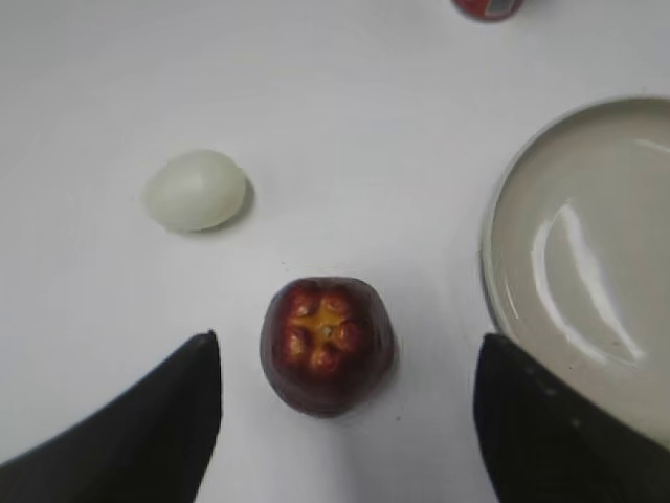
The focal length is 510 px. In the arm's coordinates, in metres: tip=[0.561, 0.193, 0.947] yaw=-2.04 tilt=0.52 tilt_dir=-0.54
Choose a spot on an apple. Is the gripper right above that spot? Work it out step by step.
Apple: pixel (327, 337)
Going straight down, the gripper lands at: (330, 344)
Offset right in the picture: about -0.001 m
Offset up in the picture: about 0.003 m
Picture right, in the arm's axes = (cos(yaw), sin(yaw)) = (cos(-2.04), sin(-2.04)) = (-0.452, -0.892)
Picture up, in the arm's axes = (-sin(yaw), cos(yaw)) = (0.892, -0.452)
Move = offset right * picture right + offset up * picture up = -0.001 * (-0.452, -0.892) + 0.003 * (0.892, -0.452) = (0.003, 0.000) m
Target = tip + move = (0.561, 0.193) + (0.003, 0.000) = (0.564, 0.193) m
Distance to move = sqrt(0.003^2 + 0.000^2) = 0.003 m
Lined up (within 0.02 m)? 0.003 < 0.02, so yes
